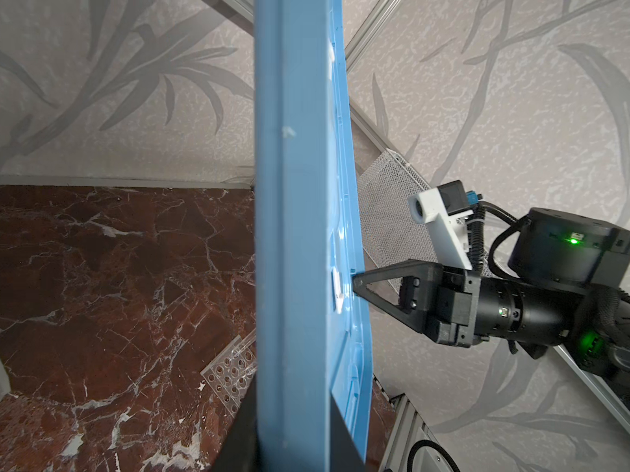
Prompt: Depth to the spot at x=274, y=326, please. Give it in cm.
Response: 6 cm.

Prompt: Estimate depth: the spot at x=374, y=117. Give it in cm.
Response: 72 cm.

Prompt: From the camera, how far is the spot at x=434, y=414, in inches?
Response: 28 in.

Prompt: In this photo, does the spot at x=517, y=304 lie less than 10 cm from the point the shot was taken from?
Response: Nope.

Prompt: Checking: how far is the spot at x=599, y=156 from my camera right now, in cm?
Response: 53 cm.

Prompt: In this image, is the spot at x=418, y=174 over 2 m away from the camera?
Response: Nope.

